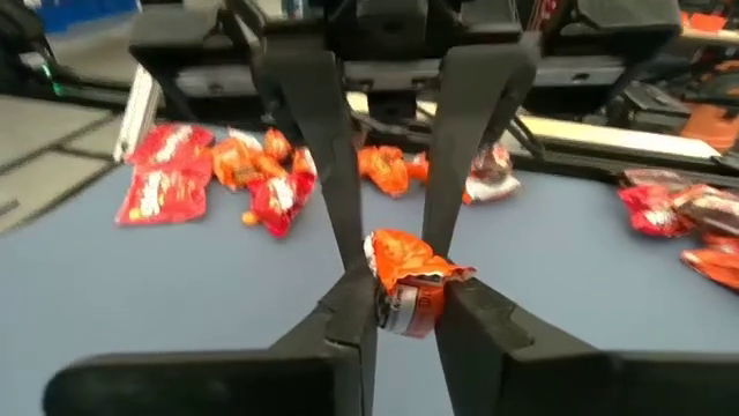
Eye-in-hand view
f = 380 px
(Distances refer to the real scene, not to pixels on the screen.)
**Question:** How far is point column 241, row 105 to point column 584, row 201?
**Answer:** About 37.3 centimeters.

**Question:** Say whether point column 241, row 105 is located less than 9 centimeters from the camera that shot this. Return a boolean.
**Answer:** False

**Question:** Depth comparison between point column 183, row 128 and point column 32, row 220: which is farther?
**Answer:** Probably point column 183, row 128.

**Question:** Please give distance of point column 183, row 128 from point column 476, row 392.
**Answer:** They're about 45.3 centimeters apart.

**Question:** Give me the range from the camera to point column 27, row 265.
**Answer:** About 27.3 centimeters from the camera.

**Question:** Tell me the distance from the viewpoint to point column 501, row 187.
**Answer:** The depth is 38.1 centimeters.

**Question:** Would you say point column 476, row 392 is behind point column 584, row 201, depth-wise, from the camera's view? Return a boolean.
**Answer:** False

